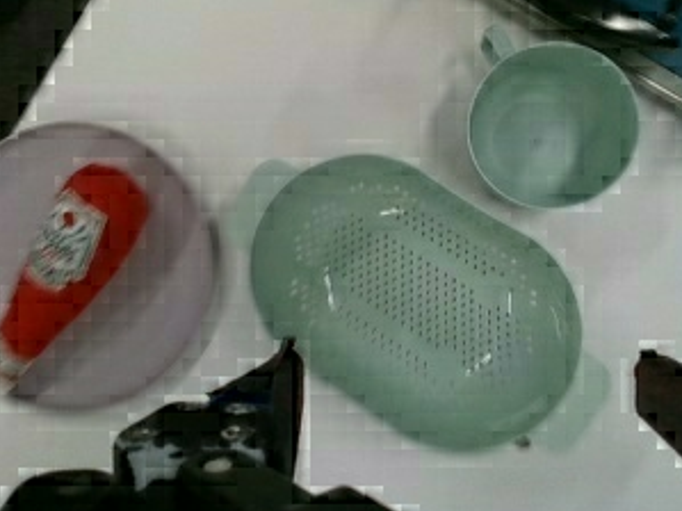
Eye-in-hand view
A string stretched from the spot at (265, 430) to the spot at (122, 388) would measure 46 cm.
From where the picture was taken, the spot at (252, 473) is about 10 cm away.
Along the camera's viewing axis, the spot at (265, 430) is 11 cm out.
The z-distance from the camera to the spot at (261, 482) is 10 cm.
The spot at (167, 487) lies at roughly 10 cm from the camera.
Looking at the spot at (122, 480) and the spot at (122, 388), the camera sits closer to the spot at (122, 480).
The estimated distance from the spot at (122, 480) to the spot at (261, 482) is 2 cm.
